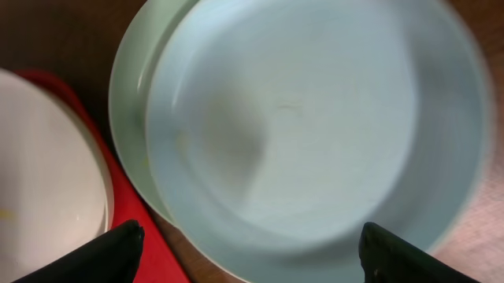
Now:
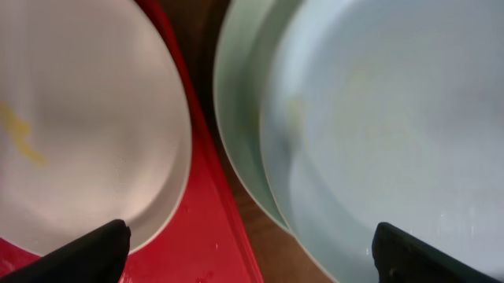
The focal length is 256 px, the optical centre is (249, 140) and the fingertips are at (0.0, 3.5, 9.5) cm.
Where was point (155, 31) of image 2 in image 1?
[55, 103]
